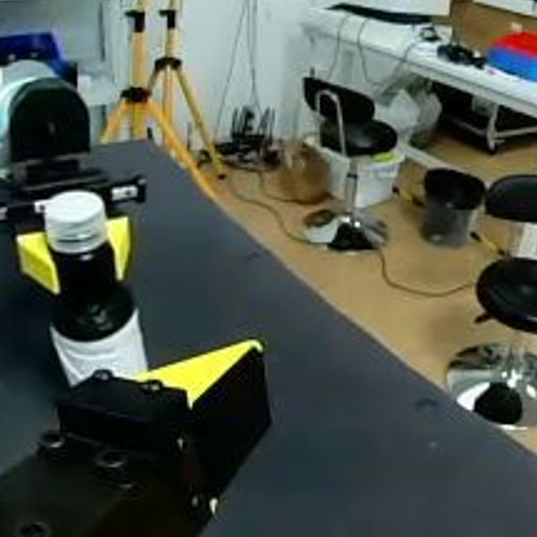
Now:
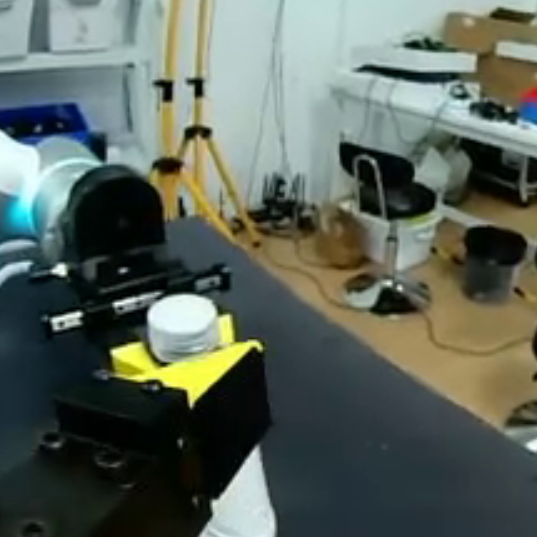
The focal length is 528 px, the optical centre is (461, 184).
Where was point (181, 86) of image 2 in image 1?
[153, 17]
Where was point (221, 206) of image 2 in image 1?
[188, 137]
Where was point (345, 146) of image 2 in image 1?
[309, 80]
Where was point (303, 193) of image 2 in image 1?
[272, 128]
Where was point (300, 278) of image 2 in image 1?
[261, 211]
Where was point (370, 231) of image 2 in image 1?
[332, 167]
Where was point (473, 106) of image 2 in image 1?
[441, 48]
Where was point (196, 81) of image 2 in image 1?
[168, 12]
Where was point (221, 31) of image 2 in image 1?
out of view
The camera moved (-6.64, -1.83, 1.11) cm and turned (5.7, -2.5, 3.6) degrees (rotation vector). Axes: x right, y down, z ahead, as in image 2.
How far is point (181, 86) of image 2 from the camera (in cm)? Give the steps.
In image 1: (153, 17)
Lens distortion: too large to triangulate
Depth ≈ 209.4 cm
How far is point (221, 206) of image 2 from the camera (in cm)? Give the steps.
In image 1: (188, 137)
Lens distortion: too large to triangulate
Depth ≈ 244.9 cm
